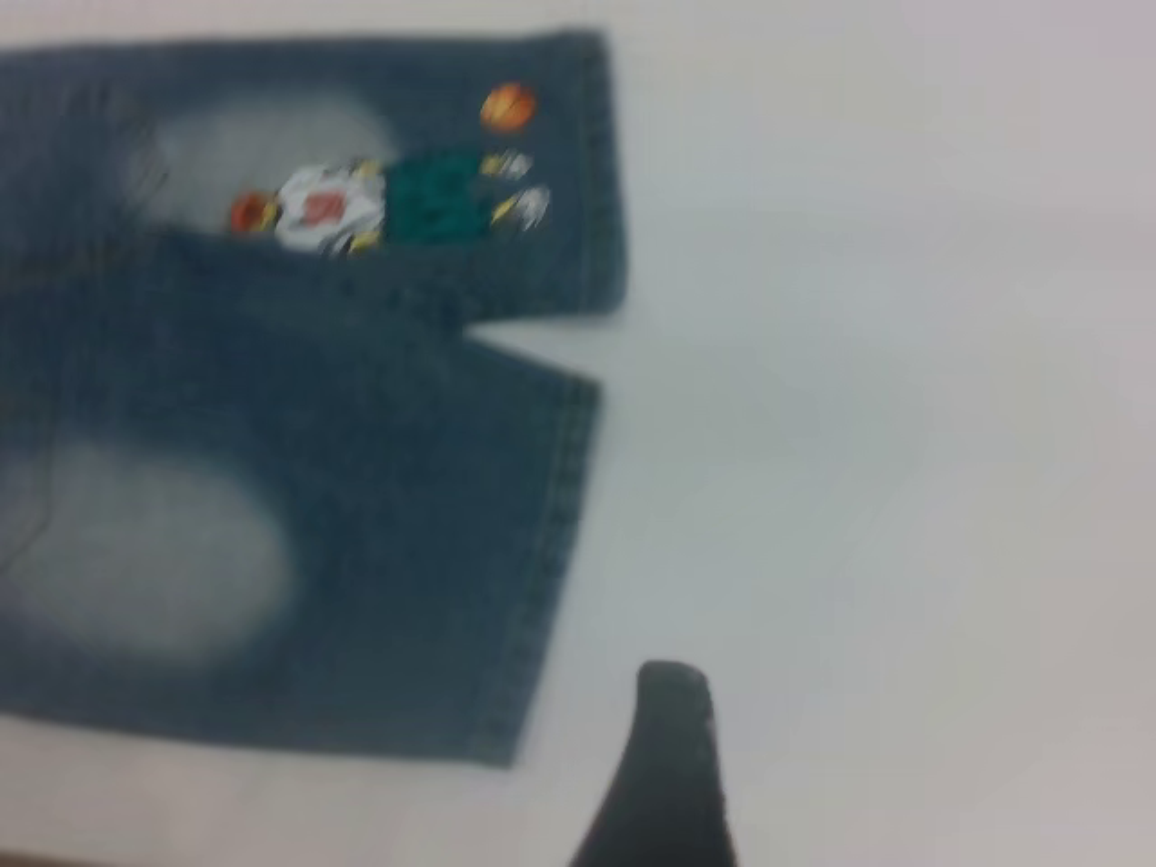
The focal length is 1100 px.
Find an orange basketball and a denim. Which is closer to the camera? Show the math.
Orange basketball: pixel (508, 109), depth ≈ 60.0 cm
Denim: pixel (291, 504), depth ≈ 53.0 cm
Comparison: 53.0 < 60.0
Closer: denim
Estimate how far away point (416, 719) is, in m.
0.485
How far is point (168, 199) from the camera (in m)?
0.605
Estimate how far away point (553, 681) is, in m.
0.485
